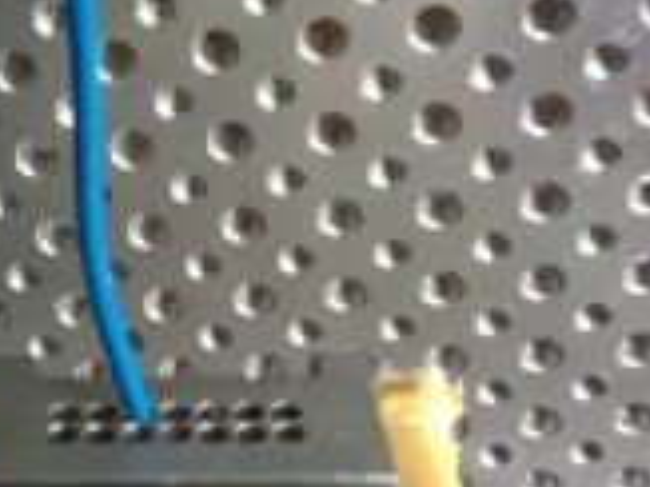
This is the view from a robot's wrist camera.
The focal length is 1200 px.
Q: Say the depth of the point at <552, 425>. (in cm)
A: 28 cm.
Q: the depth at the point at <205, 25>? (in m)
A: 0.22 m.
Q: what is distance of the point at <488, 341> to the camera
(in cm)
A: 27 cm.
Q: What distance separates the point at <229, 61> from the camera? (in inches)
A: 9 in.
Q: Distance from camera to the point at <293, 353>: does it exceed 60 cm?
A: Nope.
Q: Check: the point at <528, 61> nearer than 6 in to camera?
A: Nope.
